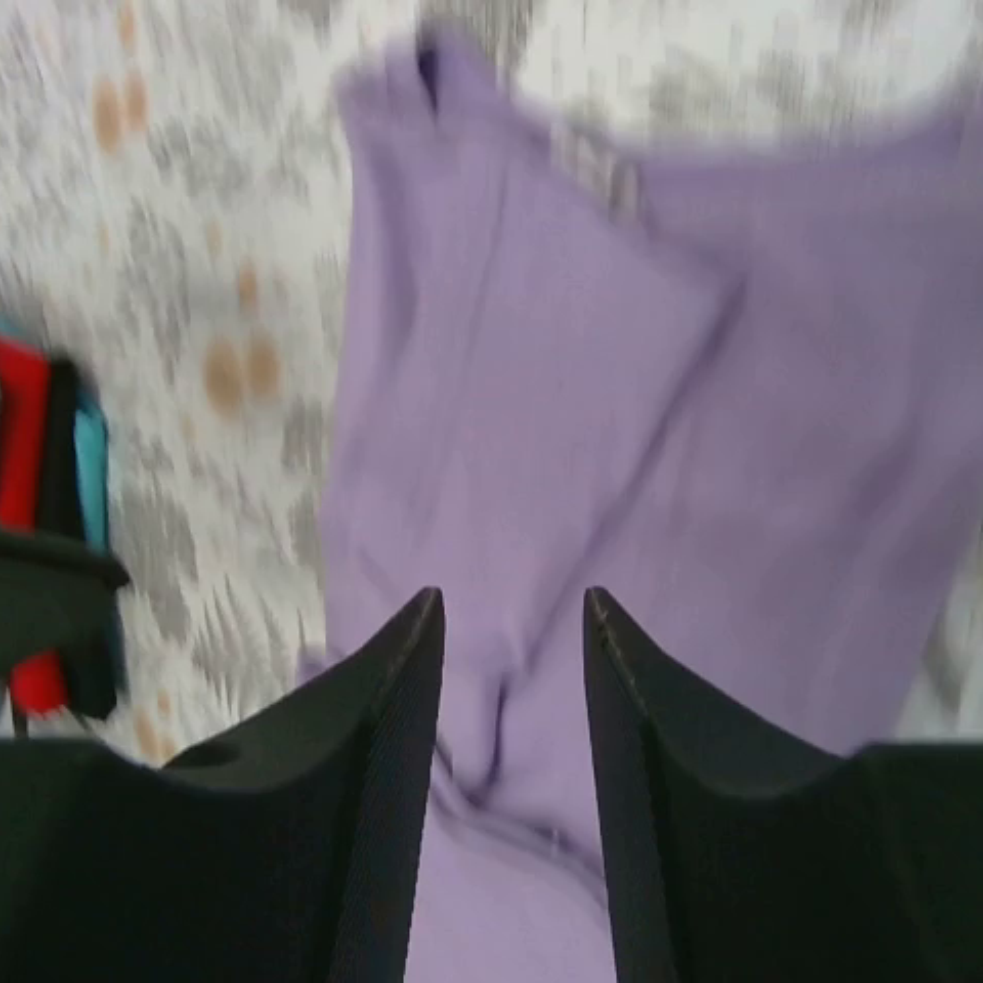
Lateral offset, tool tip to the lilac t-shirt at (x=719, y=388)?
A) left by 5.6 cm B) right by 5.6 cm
B
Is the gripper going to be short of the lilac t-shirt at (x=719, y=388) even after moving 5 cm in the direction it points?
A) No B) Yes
B
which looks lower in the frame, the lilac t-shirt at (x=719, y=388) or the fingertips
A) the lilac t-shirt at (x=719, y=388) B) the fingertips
B
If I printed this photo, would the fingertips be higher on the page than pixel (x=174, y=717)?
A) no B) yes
B
